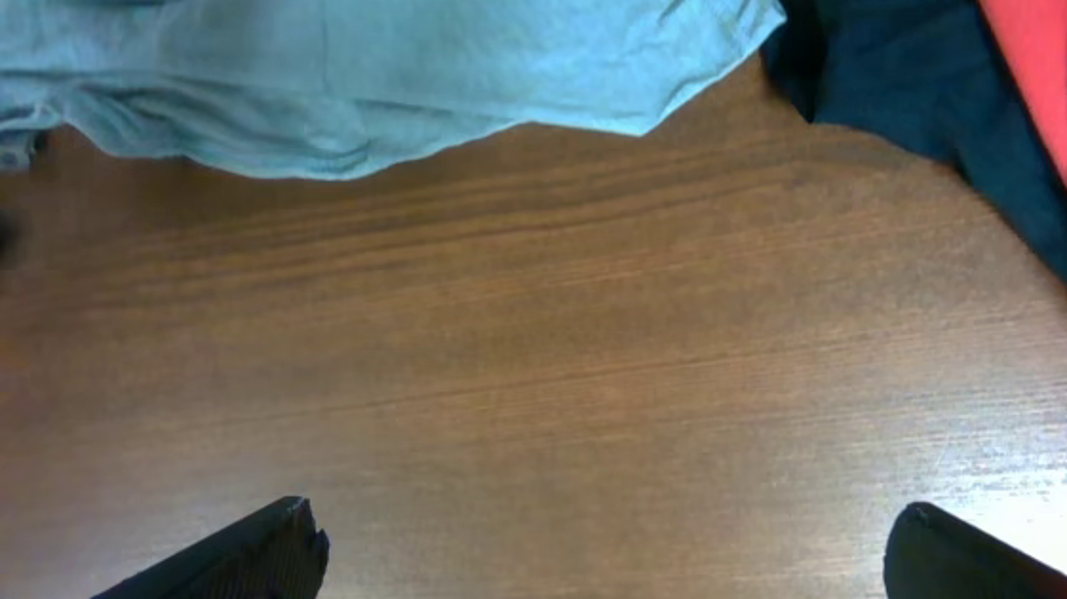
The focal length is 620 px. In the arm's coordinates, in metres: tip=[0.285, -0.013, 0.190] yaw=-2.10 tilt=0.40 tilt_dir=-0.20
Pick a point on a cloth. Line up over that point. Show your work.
Cloth: pixel (276, 71)
Going straight down, the gripper lands at: (662, 359)
Gap right in the picture ≈ -0.180 m
Gap up in the picture ≈ 0.135 m
Picture right, in the arm's axes = (cos(yaw), sin(yaw)) = (cos(-2.10), sin(-2.10)) = (-0.505, -0.863)
Picture up, in the arm's axes = (-sin(yaw), cos(yaw)) = (0.863, -0.505)
Move = gap right × picture right + gap up × picture up = -0.180 × (-0.505, -0.863) + 0.135 × (0.863, -0.505) = (0.207, 0.087) m
Goal = tip + move = (0.285, -0.013) + (0.207, 0.087) = (0.492, 0.074) m
Distance to move = √(0.207² + 0.087²) = 0.225 m
Lined up before moving (within 0.02 m)? 0.225 ≥ 0.02, so no
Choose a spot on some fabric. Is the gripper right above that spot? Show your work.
Fabric: pixel (885, 63)
Going straight down, the gripper lands at: (662, 359)
Gap right in the picture ≈ 0.087 m
Gap up in the picture ≈ 0.124 m
Picture right, in the arm's axes = (cos(yaw), sin(yaw)) = (cos(-2.10), sin(-2.10)) = (-0.505, -0.863)
Picture up, in the arm's axes = (-sin(yaw), cos(yaw)) = (0.863, -0.505)
Move = gap right × picture right + gap up × picture up = 0.087 × (-0.505, -0.863) + 0.124 × (0.863, -0.505) = (0.063, -0.138) m
Goal = tip + move = (0.285, -0.013) + (0.063, -0.138) = (0.348, -0.151) m
Distance to move = √(0.063² + (-0.138)²) = 0.152 m
Lined up (within 0.02 m)? 0.152 ≥ 0.02, so no
